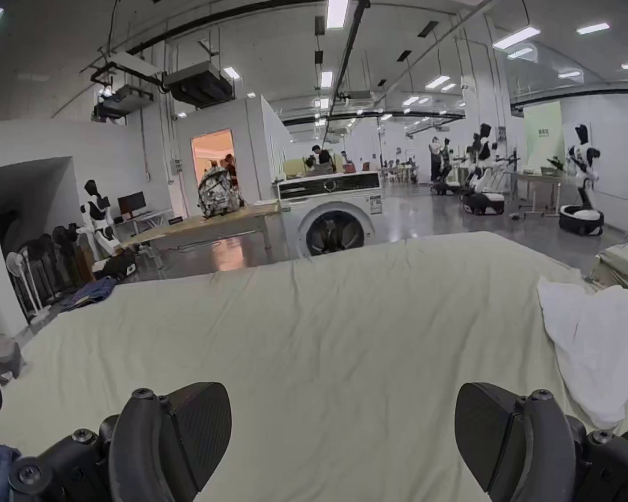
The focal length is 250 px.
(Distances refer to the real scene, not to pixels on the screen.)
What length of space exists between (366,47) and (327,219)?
7837 millimetres

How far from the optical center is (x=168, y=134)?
211.70 inches

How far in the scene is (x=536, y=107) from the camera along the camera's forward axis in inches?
120.50

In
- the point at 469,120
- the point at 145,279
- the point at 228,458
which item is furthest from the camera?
the point at 469,120

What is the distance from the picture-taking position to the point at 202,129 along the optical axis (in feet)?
18.982

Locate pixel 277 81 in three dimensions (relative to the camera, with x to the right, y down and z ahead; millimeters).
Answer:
(-1240, -5191, 6649)

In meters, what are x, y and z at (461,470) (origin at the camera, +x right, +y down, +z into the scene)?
(0.165, 0.255, 0.182)

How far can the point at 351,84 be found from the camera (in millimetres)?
6875

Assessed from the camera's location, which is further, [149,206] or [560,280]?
[149,206]

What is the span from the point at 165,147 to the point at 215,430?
22.458ft

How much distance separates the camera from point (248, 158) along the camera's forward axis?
19.900 feet

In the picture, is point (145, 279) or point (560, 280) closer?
point (560, 280)

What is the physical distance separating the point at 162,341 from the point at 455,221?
13.334 feet

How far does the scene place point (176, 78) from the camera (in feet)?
13.140

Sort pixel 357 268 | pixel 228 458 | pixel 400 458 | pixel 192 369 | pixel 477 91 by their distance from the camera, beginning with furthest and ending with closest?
pixel 477 91
pixel 357 268
pixel 192 369
pixel 228 458
pixel 400 458

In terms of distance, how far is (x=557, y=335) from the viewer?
0.994 feet

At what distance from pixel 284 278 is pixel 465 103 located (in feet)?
24.099

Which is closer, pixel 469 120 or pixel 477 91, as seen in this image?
pixel 477 91

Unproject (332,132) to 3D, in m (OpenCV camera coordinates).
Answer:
(0.497, -3.562, 7.069)

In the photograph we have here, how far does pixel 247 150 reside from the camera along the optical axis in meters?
6.011

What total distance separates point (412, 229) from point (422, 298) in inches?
127.56

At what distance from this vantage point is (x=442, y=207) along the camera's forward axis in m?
4.591

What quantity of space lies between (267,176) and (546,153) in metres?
6.217
